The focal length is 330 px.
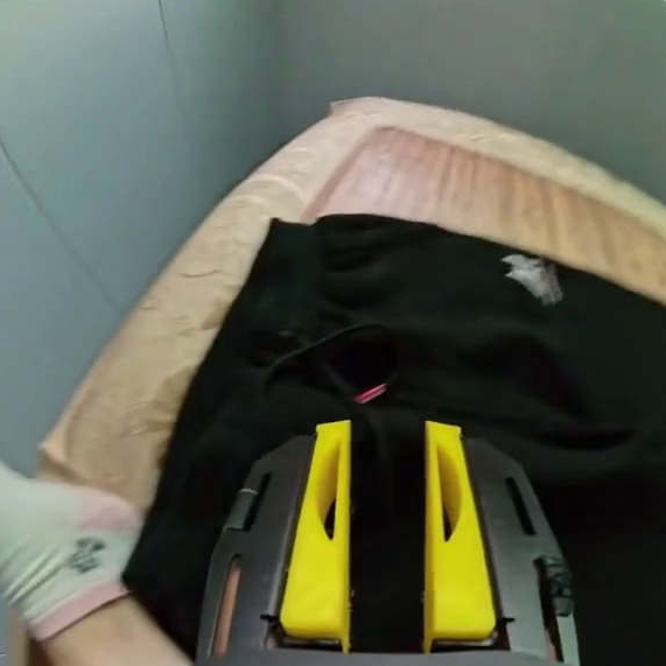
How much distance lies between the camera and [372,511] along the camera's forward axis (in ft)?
0.659

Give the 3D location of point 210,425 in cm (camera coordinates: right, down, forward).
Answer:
(-9.5, 6.5, 23.6)

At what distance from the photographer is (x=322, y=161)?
49.6 centimetres

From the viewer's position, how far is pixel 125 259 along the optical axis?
100.8cm

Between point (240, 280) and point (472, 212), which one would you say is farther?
point (472, 212)

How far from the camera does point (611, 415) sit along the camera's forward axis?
0.245 meters

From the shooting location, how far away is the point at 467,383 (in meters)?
0.273

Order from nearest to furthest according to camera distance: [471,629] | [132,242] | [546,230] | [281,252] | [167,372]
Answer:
[471,629]
[167,372]
[281,252]
[546,230]
[132,242]

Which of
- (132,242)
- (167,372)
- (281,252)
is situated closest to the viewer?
(167,372)

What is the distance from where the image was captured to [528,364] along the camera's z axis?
286 millimetres

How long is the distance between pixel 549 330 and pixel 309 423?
0.274m

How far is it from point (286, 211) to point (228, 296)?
0.487 ft

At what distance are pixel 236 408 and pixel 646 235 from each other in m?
0.798

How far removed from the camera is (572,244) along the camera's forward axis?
432 mm

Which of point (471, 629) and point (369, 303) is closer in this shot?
point (471, 629)

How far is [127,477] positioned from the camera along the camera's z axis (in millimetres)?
237

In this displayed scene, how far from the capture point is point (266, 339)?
0.282m

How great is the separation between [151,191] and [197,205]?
10.61 inches

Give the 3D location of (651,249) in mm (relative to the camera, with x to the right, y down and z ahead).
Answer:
(597, -223, 453)

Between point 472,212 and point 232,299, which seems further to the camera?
point 472,212

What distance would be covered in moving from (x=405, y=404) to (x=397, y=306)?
4.18 inches

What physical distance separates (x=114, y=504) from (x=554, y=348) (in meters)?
0.435

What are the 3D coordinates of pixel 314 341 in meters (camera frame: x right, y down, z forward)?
(-0.016, 0.006, 0.277)
